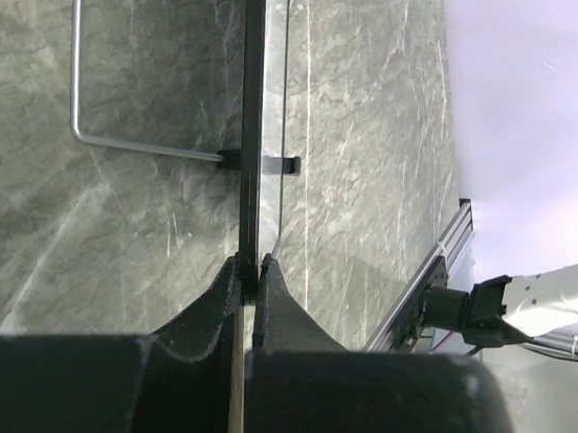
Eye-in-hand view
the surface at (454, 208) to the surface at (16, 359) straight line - 81 cm.
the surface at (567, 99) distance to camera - 66 cm.
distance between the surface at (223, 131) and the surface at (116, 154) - 9 cm.
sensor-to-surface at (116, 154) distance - 24 cm.
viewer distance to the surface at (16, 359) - 3 cm.
